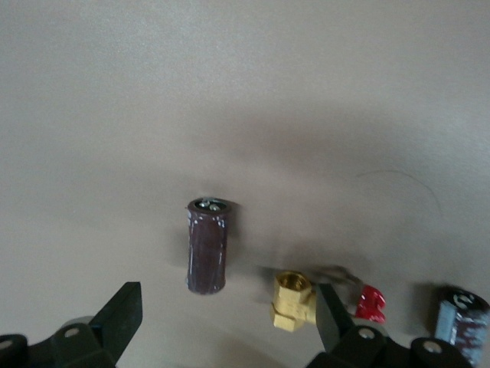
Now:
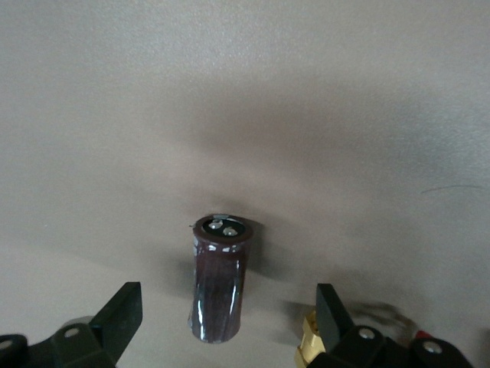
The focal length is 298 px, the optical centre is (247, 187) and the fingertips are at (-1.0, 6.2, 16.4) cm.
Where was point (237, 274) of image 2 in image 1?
[221, 238]
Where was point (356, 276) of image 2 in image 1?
[314, 244]
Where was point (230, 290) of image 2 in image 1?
[216, 252]
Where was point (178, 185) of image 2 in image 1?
[175, 177]
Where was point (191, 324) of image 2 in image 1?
[187, 281]
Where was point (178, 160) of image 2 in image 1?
[175, 157]
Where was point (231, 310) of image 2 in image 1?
[217, 268]
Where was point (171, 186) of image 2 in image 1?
[170, 177]
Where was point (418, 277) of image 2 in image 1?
[361, 243]
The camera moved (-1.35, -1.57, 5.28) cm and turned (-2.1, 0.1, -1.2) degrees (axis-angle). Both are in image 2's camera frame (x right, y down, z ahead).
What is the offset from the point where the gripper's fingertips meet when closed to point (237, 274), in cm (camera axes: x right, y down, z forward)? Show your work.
Same point in image 1: (221, 238)
Lens distortion: small
Corrected for the turn = (221, 238) rotated by (2.1, -0.1, 1.2) degrees = (220, 226)
Shift in y = 226 - 274 = -48 px
Pixels from centre = 226 - 187 = 39 px
Depth = (focal length * move down - pixels from centre * move ahead) / shift = (298 * (-1.57) - 39 * 5.28) / (-48) = (-467.86 - 205.92) / (-48) = -673.78 / (-48) = 14.0 cm
Right of the camera = (x - centre x) * depth / focal length = (237 - 247) * 14.0 / 298 = -0.5 cm
Down from the camera = (y - centre y) * depth / focal length = (274 - 187) * 14.0 / 298 = 4.1 cm
From the fingertips = (right, down, depth) - fingertips = (-0.5, 4.1, 14.0) - (-1.0, 6.2, 16.4) = (0.5, -2.1, -2.4) cm
Between the fingers? no
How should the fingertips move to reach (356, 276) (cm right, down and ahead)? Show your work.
Same point in image 1: (314, 244)
Lens distortion: small
Corrected for the turn = (314, 244) rotated by (2.1, -0.1, 1.2) degrees = (312, 234)
Shift in x = 312 - 356 = -44 px
Pixels from centre = 312 - 247 = 65 px
Depth = (focal length * move right - pixels from centre * move ahead) / shift = (298 * (-1.35) - 65 * 5.28) / (-44) = (-402.3 - 343.2) / (-44) = -745.5 / (-44) = 16.9 cm
Right of the camera = (x - centre x) * depth / focal length = (356 - 247) * 16.9 / 298 = 6.2 cm
Down from the camera = (y - centre y) * depth / focal length = (276 - 187) * 16.9 / 298 = 5.0 cm
From the fingertips = (right, down, depth) - fingertips = (6.2, 5.0, 16.9) - (-1.0, 6.2, 16.4) = (7.2, -1.2, 0.5) cm
Between the fingers? no
